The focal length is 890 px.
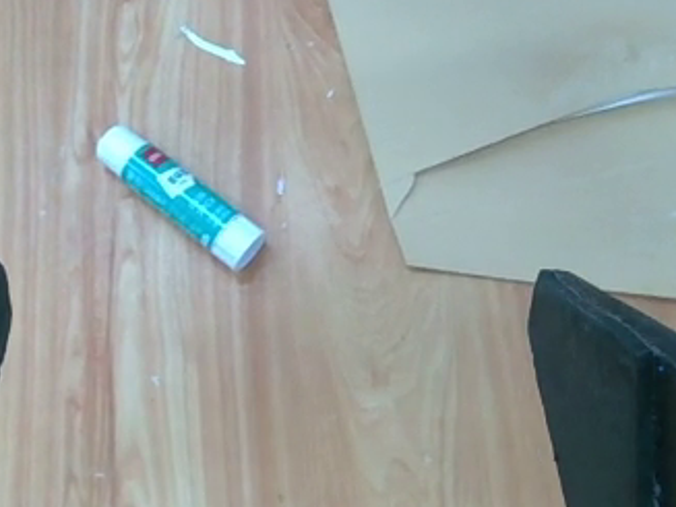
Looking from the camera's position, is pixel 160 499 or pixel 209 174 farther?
pixel 209 174

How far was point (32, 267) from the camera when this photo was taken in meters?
0.353

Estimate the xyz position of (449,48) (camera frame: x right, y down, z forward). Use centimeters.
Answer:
(4.8, -8.8, 37.7)

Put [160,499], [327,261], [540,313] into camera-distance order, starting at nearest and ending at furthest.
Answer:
[540,313] < [160,499] < [327,261]

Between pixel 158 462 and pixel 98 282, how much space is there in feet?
0.242

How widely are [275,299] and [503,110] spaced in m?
0.122

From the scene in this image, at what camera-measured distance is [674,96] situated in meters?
0.376

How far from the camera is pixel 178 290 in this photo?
1.156 ft

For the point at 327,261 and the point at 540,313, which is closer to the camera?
the point at 540,313

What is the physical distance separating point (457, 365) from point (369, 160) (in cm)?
9.0

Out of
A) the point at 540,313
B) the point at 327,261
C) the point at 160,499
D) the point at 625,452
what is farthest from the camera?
the point at 327,261

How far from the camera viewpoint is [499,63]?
37.4 cm

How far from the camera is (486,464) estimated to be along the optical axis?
1.117 feet

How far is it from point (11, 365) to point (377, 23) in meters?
0.206

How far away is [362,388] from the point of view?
346 millimetres

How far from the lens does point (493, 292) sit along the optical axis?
356 mm

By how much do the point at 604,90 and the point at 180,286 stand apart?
0.632ft

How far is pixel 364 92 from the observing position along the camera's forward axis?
37.1 cm

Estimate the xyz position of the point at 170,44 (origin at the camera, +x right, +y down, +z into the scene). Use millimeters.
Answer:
(-73, -91, 378)

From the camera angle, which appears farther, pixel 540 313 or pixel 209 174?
pixel 209 174

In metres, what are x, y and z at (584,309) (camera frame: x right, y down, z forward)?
(0.033, 0.007, 0.122)

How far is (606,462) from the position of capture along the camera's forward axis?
114 mm

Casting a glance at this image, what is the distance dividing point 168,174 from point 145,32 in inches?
3.03
